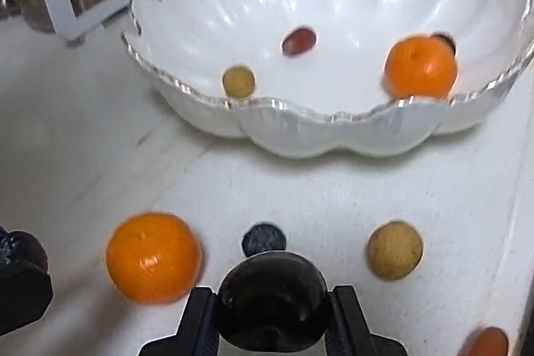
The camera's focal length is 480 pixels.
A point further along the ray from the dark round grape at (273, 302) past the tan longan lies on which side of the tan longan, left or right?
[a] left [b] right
b
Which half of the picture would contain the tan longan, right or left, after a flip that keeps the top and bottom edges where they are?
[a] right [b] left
b
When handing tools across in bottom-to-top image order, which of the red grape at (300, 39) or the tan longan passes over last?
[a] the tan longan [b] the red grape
b
